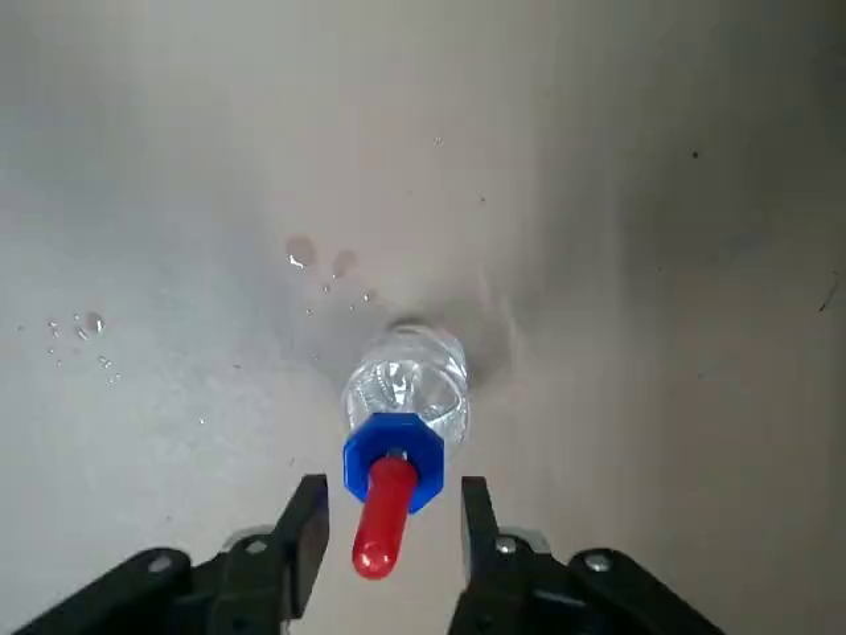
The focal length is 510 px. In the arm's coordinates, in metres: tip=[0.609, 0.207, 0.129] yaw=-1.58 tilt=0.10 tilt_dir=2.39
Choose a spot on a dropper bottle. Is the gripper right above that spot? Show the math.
Dropper bottle: pixel (403, 412)
Where the gripper would land: (396, 499)
Gap right in the image ≈ -0.001 m
Gap up in the image ≈ 0.014 m
Image right, in the arm's axes = (cos(yaw), sin(yaw)) = (cos(-1.58), sin(-1.58)) = (-0.009, -1.000)
Image up, in the arm's axes = (-sin(yaw), cos(yaw)) = (1.000, -0.009)
Move = gap right · image right + gap up · image up = -0.001 · (-0.009, -1.000) + 0.014 · (1.000, -0.009) = (0.014, 0.001) m
New position = tip + move = (0.609, 0.207) + (0.014, 0.001) = (0.623, 0.208) m
Distance to move = √(0.014² + 0.001²) = 0.014 m
Lined up (within 0.02 m)? 0.014 < 0.02, so yes
